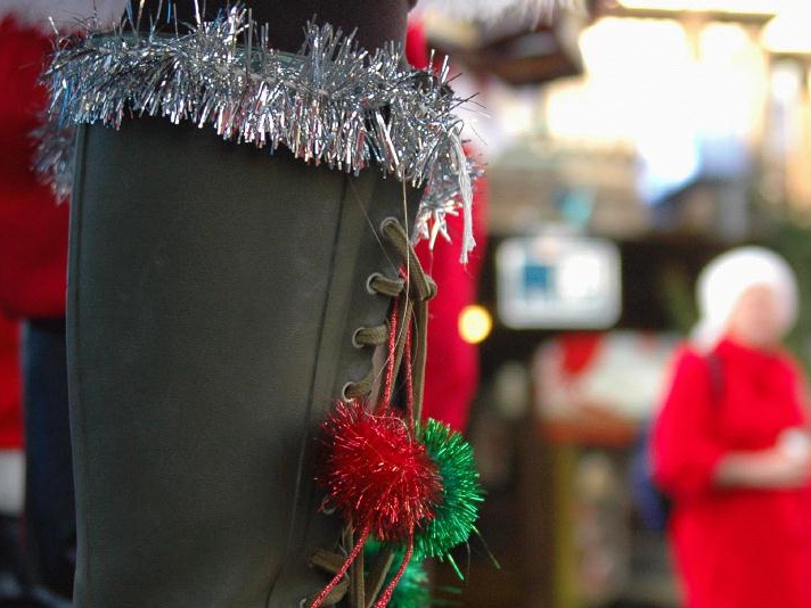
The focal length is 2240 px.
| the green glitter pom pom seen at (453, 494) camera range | 1.13 metres |
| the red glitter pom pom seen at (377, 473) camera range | 1.09 metres |
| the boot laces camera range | 1.13 metres |
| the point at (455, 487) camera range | 1.13 metres |
